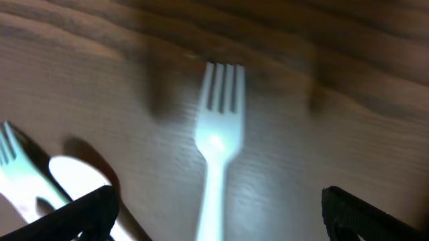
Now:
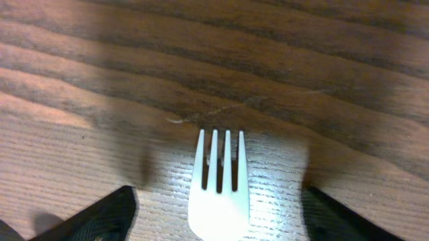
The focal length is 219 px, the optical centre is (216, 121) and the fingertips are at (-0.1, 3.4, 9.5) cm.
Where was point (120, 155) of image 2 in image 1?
[144, 85]
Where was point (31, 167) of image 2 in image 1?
[68, 93]
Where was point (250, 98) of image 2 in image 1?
[248, 38]
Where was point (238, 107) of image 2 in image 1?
[239, 45]
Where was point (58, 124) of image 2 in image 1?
[96, 56]
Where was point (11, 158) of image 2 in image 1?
[52, 85]
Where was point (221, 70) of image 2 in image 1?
[226, 14]
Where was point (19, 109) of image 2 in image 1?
[65, 41]
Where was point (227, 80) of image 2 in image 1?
[231, 23]
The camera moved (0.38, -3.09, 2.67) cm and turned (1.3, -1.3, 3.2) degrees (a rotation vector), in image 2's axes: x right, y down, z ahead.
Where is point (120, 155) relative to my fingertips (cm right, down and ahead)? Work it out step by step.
In image 1: (144, 85)
Lens distortion: small
With the camera's turn undone = (144, 85) rotated by (-1.3, 1.3, -3.2) degrees = (148, 94)
Parallax in y = 94 - 155 = -61 px
Pixels from centre = 94 - 121 = -27 px
Depth = (focal length * move down - pixels from centre * move ahead) / parallax = (219 * (-3.09) - (-27) * 2.67) / (-61) = (-676.71 - (-72.09)) / (-61) = -604.62 / (-61) = 9.9 cm
Right of the camera = (x - centre x) * depth / focal length = (120 - 216) * 9.9 / 219 = -4.3 cm
Down from the camera = (y - centre y) * depth / focal length = (155 - 121) * 9.9 / 219 = 1.5 cm
Offset = (right, down, depth) - fingertips = (-4.3, 1.5, 9.9) - (-0.1, 3.4, 9.5) = (-4.2, -1.9, 0.4) cm
Between the fingers? maybe
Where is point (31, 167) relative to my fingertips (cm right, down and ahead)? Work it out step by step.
In image 1: (68, 93)
Lens distortion: small
With the camera's turn undone = (68, 93) rotated by (-1.3, 1.3, -3.2) degrees = (74, 106)
Parallax in y = 106 - 167 = -61 px
Pixels from centre = 106 - 121 = -15 px
Depth = (focal length * move down - pixels from centre * move ahead) / parallax = (219 * (-3.09) - (-15) * 2.67) / (-61) = (-676.71 - (-40.05)) / (-61) = -636.66 / (-61) = 10.4 cm
Right of the camera = (x - centre x) * depth / focal length = (31 - 216) * 10.4 / 219 = -8.8 cm
Down from the camera = (y - centre y) * depth / focal length = (167 - 121) * 10.4 / 219 = 2.2 cm
Offset = (right, down, depth) - fingertips = (-8.8, 2.2, 10.4) - (-0.1, 3.4, 9.5) = (-8.7, -1.2, 0.9) cm
Between the fingers? no
